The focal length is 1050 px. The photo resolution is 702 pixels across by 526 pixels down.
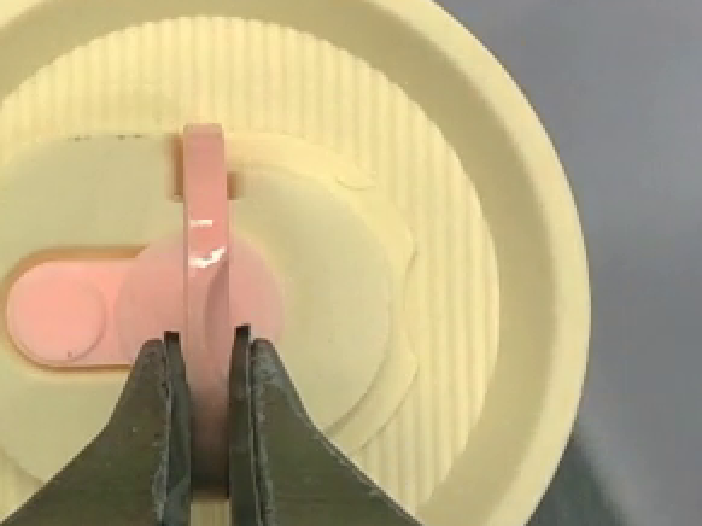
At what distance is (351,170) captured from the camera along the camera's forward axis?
0.167 metres

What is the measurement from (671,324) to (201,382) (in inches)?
19.84

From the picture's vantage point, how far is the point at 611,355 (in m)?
0.619

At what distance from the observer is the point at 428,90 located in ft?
0.550

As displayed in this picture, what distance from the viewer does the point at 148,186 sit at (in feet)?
0.502

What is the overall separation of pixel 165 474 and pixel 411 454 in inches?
3.05

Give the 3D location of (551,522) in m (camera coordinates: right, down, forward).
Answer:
(0.107, 0.141, 0.587)

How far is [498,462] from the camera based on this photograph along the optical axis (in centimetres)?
16.3

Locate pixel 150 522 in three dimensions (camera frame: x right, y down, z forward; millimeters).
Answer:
(-16, 21, 82)

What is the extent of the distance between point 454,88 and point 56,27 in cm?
6.3

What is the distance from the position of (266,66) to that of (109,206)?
35 mm

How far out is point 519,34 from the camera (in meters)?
0.599

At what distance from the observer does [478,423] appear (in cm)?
16.8

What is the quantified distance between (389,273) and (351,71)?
34 millimetres

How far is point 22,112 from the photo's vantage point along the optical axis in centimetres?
16.0

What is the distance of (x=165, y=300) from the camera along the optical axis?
0.152m

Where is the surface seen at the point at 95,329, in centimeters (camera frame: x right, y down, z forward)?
(-3.8, 1.0, 15.1)

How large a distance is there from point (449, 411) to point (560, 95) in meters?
0.452
